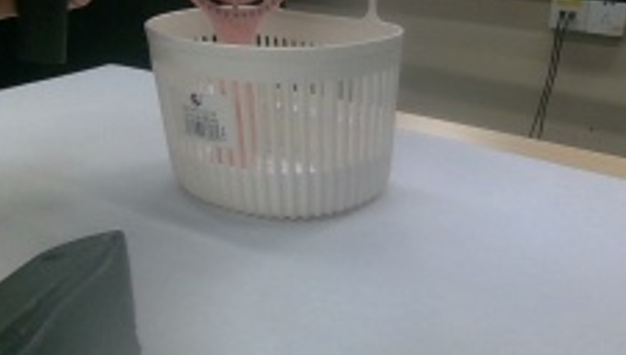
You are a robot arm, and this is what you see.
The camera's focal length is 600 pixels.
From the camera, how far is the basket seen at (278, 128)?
Approx. 0.325 metres.
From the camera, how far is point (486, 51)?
Approx. 1.536 metres.
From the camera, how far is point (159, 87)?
Approx. 0.368 metres.
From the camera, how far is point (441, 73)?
Approx. 1.631 metres.
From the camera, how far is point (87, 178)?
Approx. 0.414 metres.
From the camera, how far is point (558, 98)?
Approx. 1.462 metres.
